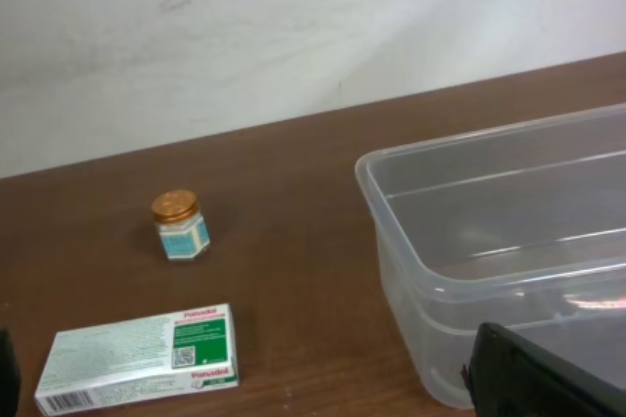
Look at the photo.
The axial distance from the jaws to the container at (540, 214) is 0.212 meters.
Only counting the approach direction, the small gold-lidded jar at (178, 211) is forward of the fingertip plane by 0.269 meters.
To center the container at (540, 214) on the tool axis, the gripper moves 0.204 meters to the right and 0.088 meters down.
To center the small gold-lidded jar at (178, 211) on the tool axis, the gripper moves 0.058 meters to the left and 0.118 meters down.
